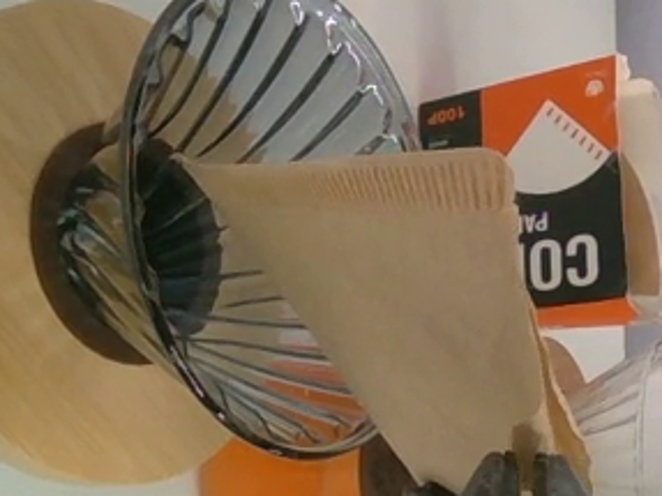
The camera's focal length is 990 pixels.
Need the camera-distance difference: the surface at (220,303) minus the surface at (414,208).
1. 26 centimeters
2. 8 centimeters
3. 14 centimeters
3
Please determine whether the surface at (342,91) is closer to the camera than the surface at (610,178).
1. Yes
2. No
1
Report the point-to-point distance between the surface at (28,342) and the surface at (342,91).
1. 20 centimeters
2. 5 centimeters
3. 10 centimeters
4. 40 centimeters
3
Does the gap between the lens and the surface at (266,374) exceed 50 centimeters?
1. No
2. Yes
1
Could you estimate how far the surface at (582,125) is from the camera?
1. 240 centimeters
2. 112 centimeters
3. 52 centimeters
3
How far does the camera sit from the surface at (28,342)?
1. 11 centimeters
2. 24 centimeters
2
